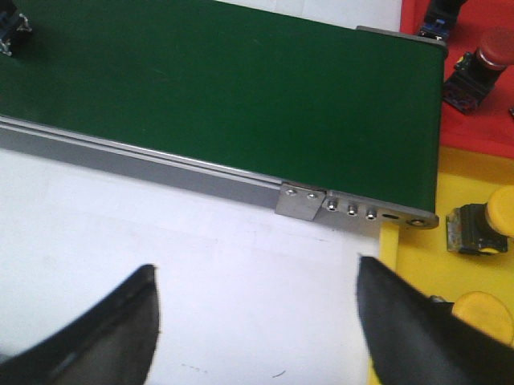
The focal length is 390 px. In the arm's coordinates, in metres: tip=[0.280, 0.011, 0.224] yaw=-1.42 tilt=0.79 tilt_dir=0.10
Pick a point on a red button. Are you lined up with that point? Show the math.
Red button: at (482, 65)
Spot straight below the gripper: (252, 336)
Offset right in the picture ≈ 0.196 m
Offset up in the picture ≈ 0.209 m
Picture right, in the arm's axes = (cos(yaw), sin(yaw)) = (cos(-1.42), sin(-1.42)) = (0.150, -0.989)
Picture up, in the arm's axes = (-sin(yaw), cos(yaw)) = (0.989, 0.150)
Move = offset right × picture right + offset up × picture up = 0.196 × (0.150, -0.989) + 0.209 × (0.989, 0.150) = (0.236, -0.162) m
Target = tip + move = (0.280, 0.011) + (0.236, -0.162) = (0.516, -0.151) m
Length of the move = √(0.236² + (-0.162)²) = 0.286 m
Lined up (within 0.02 m)? 0.286 ≥ 0.02, so no
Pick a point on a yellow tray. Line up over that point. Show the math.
Yellow tray: at (482, 180)
Spot straight below the gripper: (252, 336)
Offset right in the picture ≈ 0.210 m
Offset up in the picture ≈ 0.130 m
Picture right, in the arm's axes = (cos(yaw), sin(yaw)) = (cos(-1.42), sin(-1.42)) = (0.150, -0.989)
Picture up, in the arm's axes = (-sin(yaw), cos(yaw)) = (0.989, 0.150)
Move = offset right × picture right + offset up × picture up = 0.210 × (0.150, -0.989) + 0.130 × (0.989, 0.150) = (0.160, -0.188) m
Target = tip + move = (0.280, 0.011) + (0.160, -0.188) = (0.440, -0.177) m
Length of the move = √(0.160² + (-0.188)²) = 0.247 m
Already lined up (within 0.02 m)? 0.247 ≥ 0.02, so no
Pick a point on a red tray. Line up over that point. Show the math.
Red tray: at (490, 132)
Spot straight below the gripper: (252, 336)
Offset right in the picture ≈ 0.228 m
Offset up in the picture ≈ 0.179 m
Picture right, in the arm's axes = (cos(yaw), sin(yaw)) = (cos(-1.42), sin(-1.42)) = (0.150, -0.989)
Picture up, in the arm's axes = (-sin(yaw), cos(yaw)) = (0.989, 0.150)
Move = offset right × picture right + offset up × picture up = 0.228 × (0.150, -0.989) + 0.179 × (0.989, 0.150) = (0.211, -0.199) m
Target = tip + move = (0.280, 0.011) + (0.211, -0.199) = (0.491, -0.188) m
Length of the move = √(0.211² + (-0.199)²) = 0.290 m
Already lined up (within 0.02 m)? 0.290 ≥ 0.02, so no
